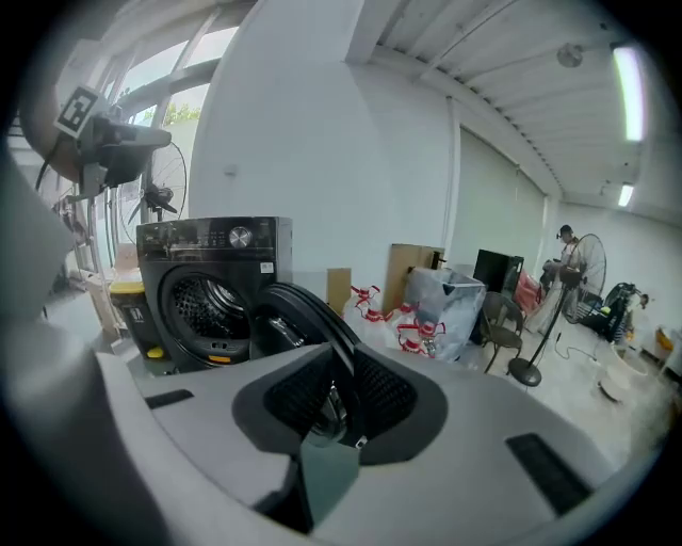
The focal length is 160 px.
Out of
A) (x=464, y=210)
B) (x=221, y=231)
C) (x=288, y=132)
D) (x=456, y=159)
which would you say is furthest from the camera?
(x=464, y=210)

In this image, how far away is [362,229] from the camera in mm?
1386

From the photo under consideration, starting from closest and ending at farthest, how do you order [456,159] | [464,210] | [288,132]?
[288,132], [456,159], [464,210]

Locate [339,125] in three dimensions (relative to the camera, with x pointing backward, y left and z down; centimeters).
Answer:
(-110.2, 5.4, -118.2)

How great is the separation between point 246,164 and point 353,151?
0.878 metres

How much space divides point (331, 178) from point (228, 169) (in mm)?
861

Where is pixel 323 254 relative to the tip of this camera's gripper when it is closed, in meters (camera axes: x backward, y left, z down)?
(-1.263, 0.185, -0.153)

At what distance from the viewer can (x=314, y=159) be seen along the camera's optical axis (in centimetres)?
114.9

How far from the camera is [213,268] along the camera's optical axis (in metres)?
0.455

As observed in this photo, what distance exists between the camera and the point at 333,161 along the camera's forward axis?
1.182 metres

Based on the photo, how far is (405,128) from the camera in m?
1.204

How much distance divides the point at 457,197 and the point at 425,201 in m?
0.460

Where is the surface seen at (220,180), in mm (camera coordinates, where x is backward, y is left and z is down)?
(-1025, 1023, -693)

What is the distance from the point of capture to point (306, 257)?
134.5 centimetres

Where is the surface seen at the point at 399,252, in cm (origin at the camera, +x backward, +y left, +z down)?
(-148.5, -50.6, -13.0)

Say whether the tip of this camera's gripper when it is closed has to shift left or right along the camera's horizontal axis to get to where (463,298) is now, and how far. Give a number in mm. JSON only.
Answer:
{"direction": "right", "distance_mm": 924}

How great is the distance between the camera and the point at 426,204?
57.17 inches

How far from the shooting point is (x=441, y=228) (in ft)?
5.128

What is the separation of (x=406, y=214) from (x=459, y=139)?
119.4 centimetres

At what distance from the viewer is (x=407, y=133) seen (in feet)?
4.011

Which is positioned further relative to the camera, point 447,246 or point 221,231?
point 447,246

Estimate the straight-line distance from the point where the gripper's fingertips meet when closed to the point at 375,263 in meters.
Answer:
1.424

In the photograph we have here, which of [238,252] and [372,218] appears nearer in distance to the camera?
[238,252]

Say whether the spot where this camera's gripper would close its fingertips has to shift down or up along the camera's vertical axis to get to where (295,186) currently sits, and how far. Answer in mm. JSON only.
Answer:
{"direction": "up", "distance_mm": 689}

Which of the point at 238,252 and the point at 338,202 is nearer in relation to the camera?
the point at 238,252

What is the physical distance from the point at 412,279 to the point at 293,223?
1.192m

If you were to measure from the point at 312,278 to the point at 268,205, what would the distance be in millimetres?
691
